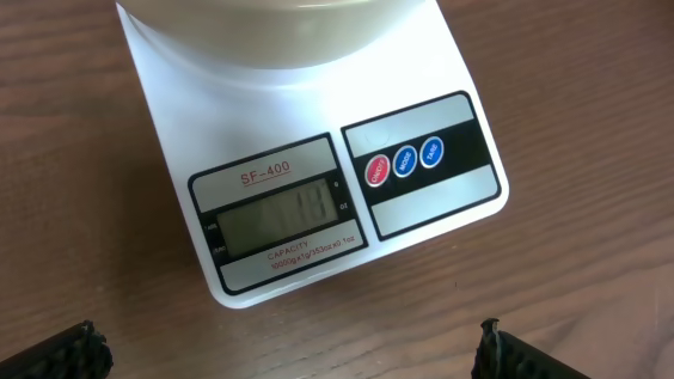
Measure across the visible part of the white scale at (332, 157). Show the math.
Actual size: about 14.7 cm
Edges: (166, 162), (463, 63)
Apparent size = sqrt((463 - 166)^2 + (162 - 63)^2) = 313 px
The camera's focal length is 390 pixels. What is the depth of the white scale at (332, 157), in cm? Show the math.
Depth = focal length * actual size / apparent size = 390 * 14.7 / 313 = 18.3 cm
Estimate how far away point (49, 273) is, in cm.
17.5
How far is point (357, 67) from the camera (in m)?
0.180
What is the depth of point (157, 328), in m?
0.175
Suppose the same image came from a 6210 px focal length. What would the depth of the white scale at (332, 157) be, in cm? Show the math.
Depth = focal length * actual size / apparent size = 6210 * 14.7 / 313 = 291.7 cm
